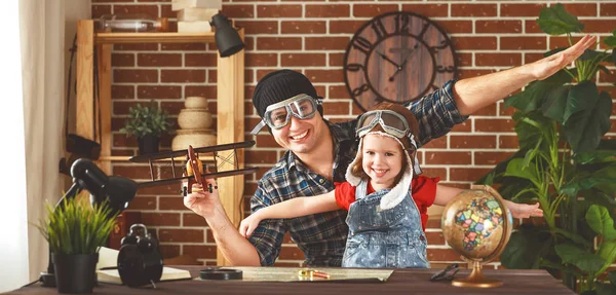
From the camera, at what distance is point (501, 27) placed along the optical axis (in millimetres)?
4402

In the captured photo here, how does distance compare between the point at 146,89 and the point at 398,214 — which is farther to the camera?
the point at 146,89

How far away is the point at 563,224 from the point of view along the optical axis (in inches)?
165

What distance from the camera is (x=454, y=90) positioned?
2.89m

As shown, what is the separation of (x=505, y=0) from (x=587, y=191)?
1.03 m

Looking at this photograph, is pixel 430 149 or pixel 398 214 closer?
pixel 398 214

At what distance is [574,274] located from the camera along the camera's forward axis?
13.5ft

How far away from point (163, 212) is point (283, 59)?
3.29 feet

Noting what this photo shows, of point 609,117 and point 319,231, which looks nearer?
point 319,231

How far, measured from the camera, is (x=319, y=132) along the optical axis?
2.88 m

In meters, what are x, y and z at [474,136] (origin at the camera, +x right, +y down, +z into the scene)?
(0.84, -0.06, 4.42)

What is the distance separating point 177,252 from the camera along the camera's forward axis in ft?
14.8

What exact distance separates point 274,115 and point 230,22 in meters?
1.39

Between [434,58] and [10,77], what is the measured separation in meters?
2.02

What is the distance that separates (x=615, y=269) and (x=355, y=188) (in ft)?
7.18

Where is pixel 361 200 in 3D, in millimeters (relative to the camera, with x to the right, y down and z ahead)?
(160, 158, 2605)

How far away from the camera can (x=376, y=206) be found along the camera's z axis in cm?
260

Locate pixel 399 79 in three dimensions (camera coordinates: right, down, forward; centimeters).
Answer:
(46, -34, 438)

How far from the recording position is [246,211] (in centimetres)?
448

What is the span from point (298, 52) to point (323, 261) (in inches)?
67.0

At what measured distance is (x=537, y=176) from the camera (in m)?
4.11
